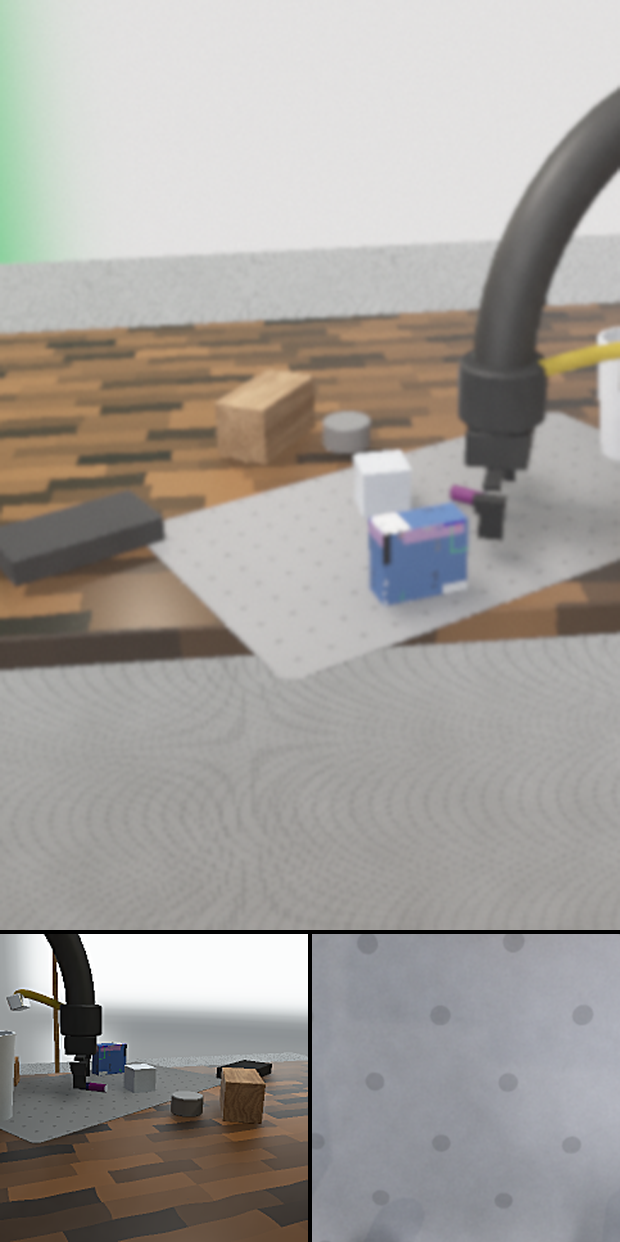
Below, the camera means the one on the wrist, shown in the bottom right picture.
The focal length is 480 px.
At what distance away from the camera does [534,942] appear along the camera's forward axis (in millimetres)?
126

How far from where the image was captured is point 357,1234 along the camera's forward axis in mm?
154

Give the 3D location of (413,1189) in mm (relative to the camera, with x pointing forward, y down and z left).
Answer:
(148, 32, 16)

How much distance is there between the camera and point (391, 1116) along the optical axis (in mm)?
141

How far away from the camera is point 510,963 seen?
127 mm

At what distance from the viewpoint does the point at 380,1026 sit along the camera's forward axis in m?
0.132

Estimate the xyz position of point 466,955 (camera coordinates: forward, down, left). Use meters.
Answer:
(0.127, -0.035, 0.000)

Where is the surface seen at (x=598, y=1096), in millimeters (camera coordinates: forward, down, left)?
(139, 2, -37)

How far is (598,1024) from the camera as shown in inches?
5.23

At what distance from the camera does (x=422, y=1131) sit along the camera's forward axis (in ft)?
0.467

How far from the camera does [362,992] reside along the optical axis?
5.10 inches

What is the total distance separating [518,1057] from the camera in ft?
0.444
